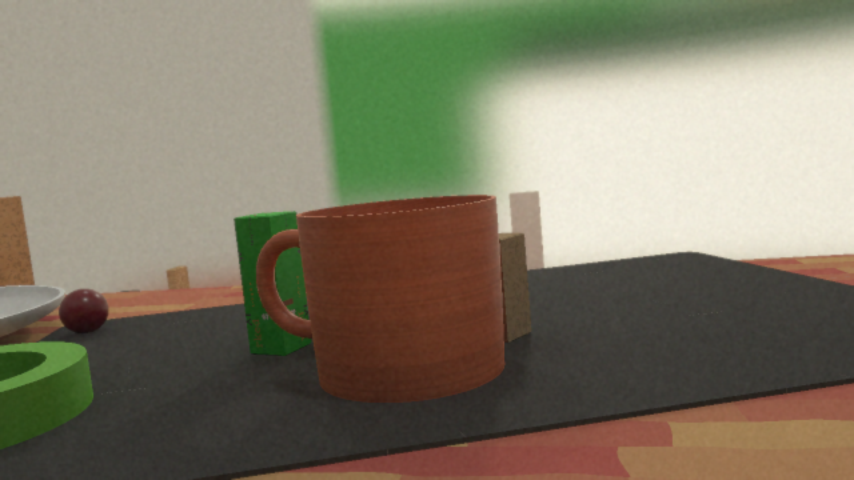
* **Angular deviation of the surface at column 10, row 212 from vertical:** 0°
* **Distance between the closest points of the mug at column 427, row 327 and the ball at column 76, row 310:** 19 cm
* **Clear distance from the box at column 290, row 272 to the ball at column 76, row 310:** 16 cm
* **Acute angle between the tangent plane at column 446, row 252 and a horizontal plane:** 89°
